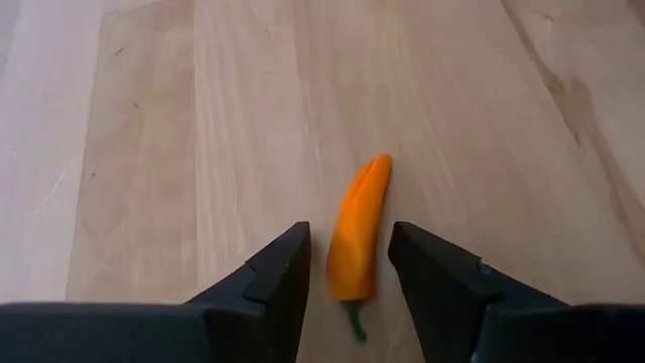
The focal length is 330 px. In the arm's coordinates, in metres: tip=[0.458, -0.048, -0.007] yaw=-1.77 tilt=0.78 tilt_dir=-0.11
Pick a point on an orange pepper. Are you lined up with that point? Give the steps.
Orange pepper: pixel (360, 234)
Spot straight below the gripper: (355, 241)
Gap right in the picture ≈ 0.001 m
Gap up in the picture ≈ -0.002 m
Picture right, in the arm's axes = (cos(yaw), sin(yaw)) = (cos(-1.77), sin(-1.77)) = (-0.198, -0.980)
Picture up, in the arm's axes = (-sin(yaw), cos(yaw)) = (0.980, -0.198)
Move = gap right × picture right + gap up × picture up = 0.001 × (-0.198, -0.980) + (-0.002) × (0.980, -0.198) = (-0.002, -0.001) m
New position = tip + move = (0.458, -0.048) + (-0.002, -0.001) = (0.456, -0.049) m
Length of the move = √((-0.002)² + (-0.001)²) = 0.002 m
Lined up (within 0.02 m)? 0.002 < 0.02, so yes
